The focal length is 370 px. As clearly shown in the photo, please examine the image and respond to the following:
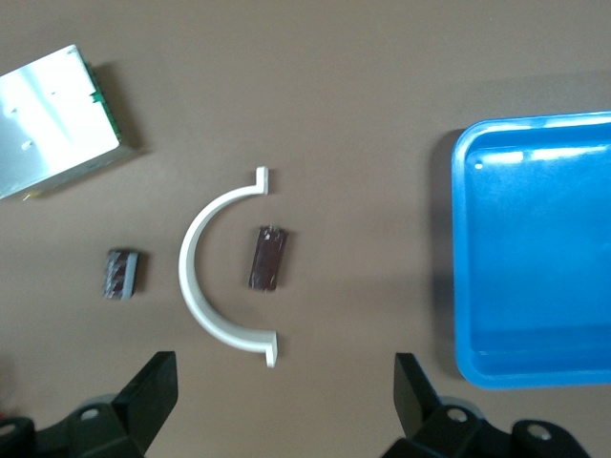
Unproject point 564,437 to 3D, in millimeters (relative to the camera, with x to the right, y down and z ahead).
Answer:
(65, 52, 94)

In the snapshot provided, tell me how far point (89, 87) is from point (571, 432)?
0.607 metres

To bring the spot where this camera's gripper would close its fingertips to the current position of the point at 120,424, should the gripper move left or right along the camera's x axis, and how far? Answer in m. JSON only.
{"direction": "left", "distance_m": 0.042}

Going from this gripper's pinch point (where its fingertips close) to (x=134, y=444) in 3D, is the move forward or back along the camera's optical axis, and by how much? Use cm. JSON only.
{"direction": "back", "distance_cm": 7.9}

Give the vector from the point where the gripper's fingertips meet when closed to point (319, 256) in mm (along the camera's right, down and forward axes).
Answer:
(22, -38, 223)

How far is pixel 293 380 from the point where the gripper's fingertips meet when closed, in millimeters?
259

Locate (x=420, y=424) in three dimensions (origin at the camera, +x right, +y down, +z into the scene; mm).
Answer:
(35, 59, 113)

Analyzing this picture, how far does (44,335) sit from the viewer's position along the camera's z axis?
405 mm

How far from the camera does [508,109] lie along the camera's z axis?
14.35 inches

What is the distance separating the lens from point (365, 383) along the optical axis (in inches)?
15.80

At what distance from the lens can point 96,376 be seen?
1.341ft

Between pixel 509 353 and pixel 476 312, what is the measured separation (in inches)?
2.25

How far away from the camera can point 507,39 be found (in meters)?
0.357

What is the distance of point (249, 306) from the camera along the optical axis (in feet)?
1.296

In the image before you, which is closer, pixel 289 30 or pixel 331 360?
pixel 289 30

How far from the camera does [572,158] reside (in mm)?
367

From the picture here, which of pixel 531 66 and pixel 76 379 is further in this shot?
pixel 76 379

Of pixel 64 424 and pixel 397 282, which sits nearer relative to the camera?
pixel 64 424

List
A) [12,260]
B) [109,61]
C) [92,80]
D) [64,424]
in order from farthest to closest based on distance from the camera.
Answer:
[12,260]
[109,61]
[92,80]
[64,424]

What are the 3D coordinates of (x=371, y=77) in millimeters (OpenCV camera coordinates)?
(63, -154, 365)

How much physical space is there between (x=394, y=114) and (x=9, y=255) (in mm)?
433

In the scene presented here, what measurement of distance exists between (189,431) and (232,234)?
9.10 inches

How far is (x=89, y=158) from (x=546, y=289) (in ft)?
1.551

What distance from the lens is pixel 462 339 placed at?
36.0 centimetres

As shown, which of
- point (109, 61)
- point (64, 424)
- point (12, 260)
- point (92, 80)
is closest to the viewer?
point (64, 424)

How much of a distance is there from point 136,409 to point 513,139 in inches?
14.81

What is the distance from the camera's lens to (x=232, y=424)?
41.1cm
